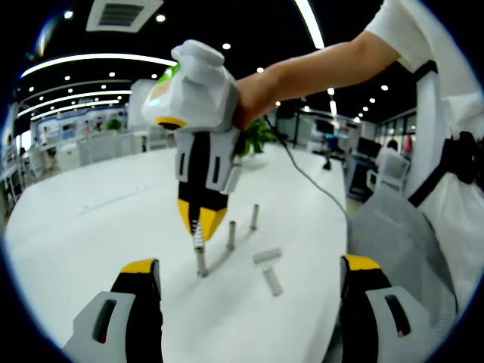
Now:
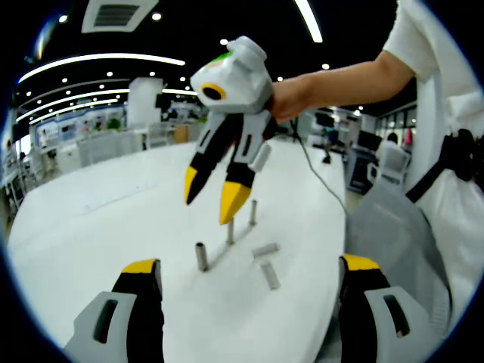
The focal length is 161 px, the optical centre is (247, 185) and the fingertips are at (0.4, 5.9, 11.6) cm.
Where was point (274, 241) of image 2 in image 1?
[276, 246]
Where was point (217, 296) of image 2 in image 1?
[218, 301]
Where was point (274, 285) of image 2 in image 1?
[276, 290]
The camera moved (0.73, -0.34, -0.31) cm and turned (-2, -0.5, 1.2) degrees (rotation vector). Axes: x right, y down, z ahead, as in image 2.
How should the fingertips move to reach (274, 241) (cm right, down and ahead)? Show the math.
In image 1: (276, 246)
Lens distortion: small
With the camera's turn undone = (276, 246) rotated by (2, 0.5, -1.2) degrees = (278, 239)
Disparity in x = 278 - 274 = 4 px, too small to triangulate
Depth ~ 30.3 cm
Right of the camera ~ 5.5 cm
Down from the camera ~ 11.2 cm
Offset = (right, down, depth) - fingertips = (5.5, 11.2, 30.3) - (0.4, 5.9, 11.6) = (5.1, 5.3, 18.7) cm
Between the fingers? no
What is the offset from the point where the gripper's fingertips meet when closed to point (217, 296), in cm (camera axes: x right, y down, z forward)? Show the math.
In image 1: (218, 301)
Lens distortion: too large to triangulate
Depth ~ 18.2 cm
Right of the camera ~ -4.1 cm
Down from the camera ~ 15.4 cm
Offset = (right, down, depth) - fingertips = (-4.1, 15.4, 18.2) - (0.4, 5.9, 11.6) = (-4.5, 9.5, 6.6) cm
Between the fingers? no
